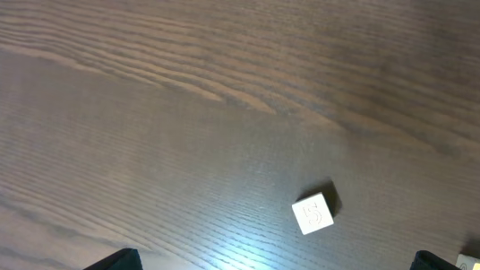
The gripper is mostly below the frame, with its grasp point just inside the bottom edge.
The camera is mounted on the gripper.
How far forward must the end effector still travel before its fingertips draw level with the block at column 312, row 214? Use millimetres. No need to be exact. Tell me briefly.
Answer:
I'd say 151 mm.
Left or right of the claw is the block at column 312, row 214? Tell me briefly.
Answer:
Looks like right.
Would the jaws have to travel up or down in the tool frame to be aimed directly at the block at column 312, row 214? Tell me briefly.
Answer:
It's down.
